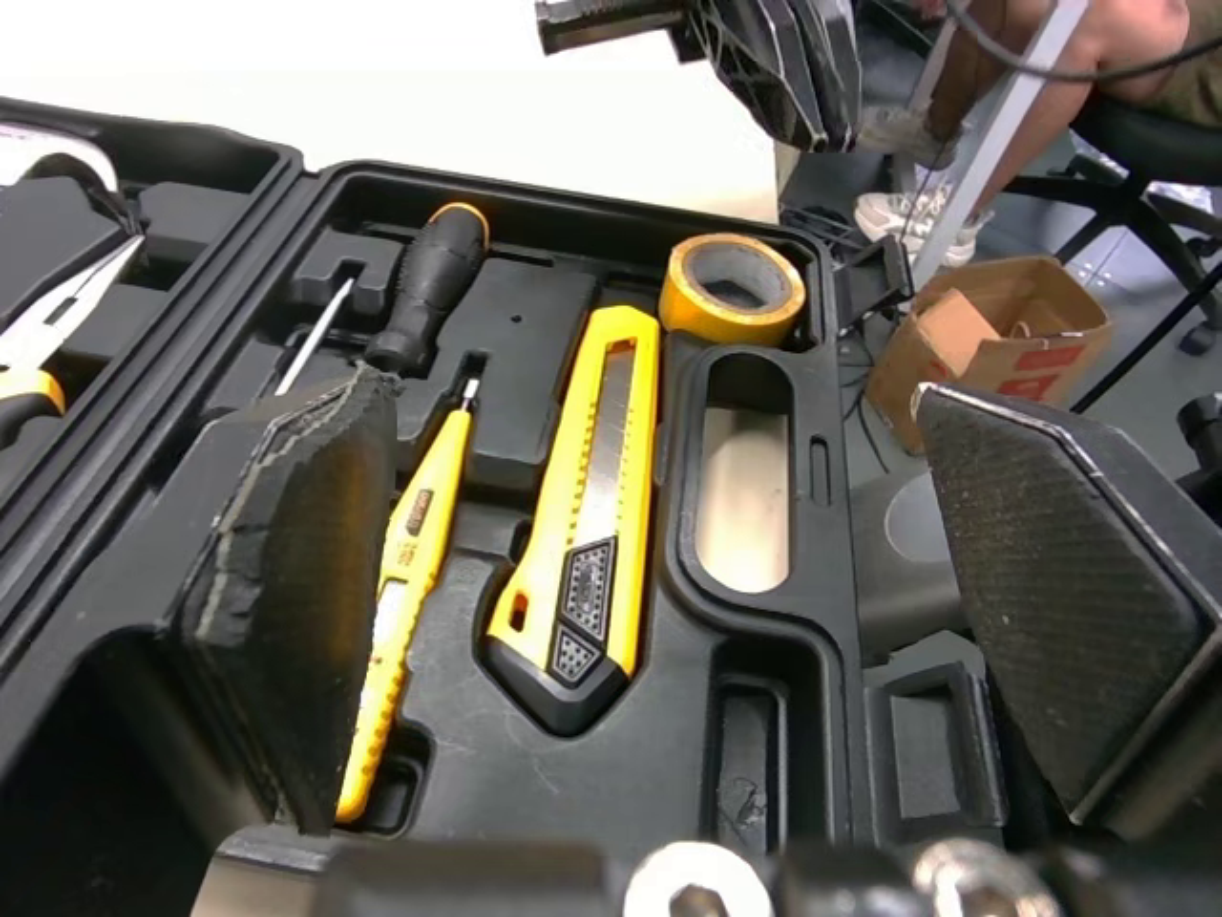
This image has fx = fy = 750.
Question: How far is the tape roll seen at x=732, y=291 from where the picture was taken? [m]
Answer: 0.254 meters.

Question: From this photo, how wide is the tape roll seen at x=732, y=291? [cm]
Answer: 4.5 centimeters.

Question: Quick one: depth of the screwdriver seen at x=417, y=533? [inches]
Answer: 7.6 inches.

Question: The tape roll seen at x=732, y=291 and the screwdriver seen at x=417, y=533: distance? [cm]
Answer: 13.3 centimeters.

